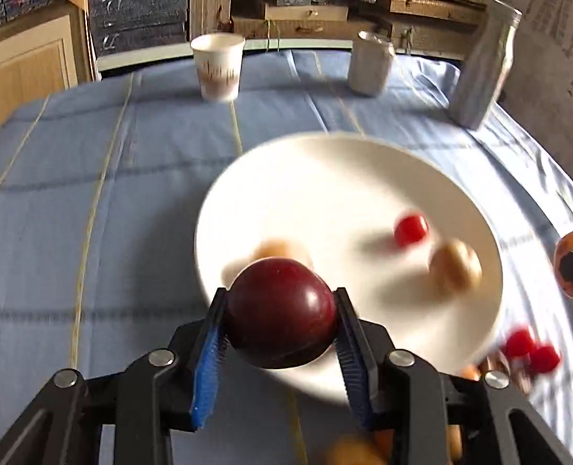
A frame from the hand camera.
Question: Guess how far the counter at <37, 207> is from the lens. [centimetres]
Answer: Depth: 27.3 cm.

Question: Depth estimate for the white plate at <337, 176>, please. [centimetres]
Answer: Its depth is about 32.0 cm.

Question: Tell me if the dark plum at <280, 312> is nearer to the camera than 4 cm.
Answer: Nope.

Question: Tell me the distance from the viewpoint to the surface at <109, 431>. [centimetres]
Answer: Approximately 16.4 cm.

Question: I want to know how far the surface at <343, 39> is from the camera. [centimetres]
Answer: Depth: 118.9 cm.

Question: Measure the white plate at <337, 176> to the dark plum at <280, 312>, straight line. [centimetres]
Answer: Roughly 24.3 cm in a straight line.

